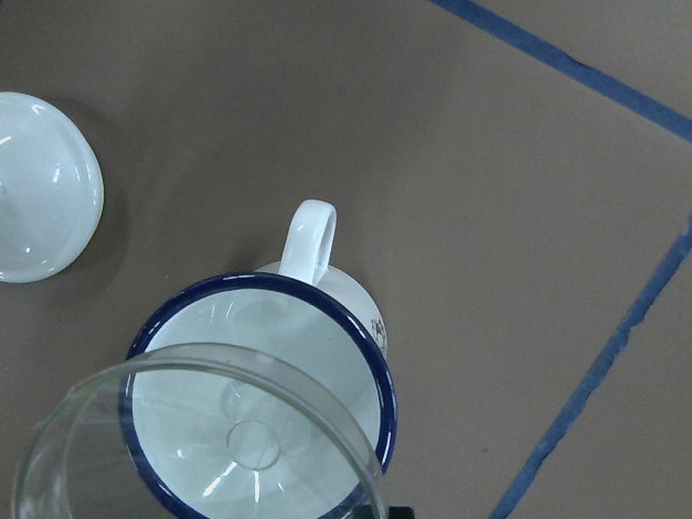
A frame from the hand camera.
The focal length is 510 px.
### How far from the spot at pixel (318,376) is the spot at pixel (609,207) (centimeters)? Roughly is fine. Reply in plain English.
Straight-line distance, the spot at pixel (609,207) to the spot at pixel (318,376): 18 cm.

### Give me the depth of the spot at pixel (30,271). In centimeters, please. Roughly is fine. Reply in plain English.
Looking through the camera, the spot at pixel (30,271) is about 29 cm away.

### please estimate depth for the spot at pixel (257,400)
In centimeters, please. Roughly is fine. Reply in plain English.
The spot at pixel (257,400) sits 19 cm from the camera.

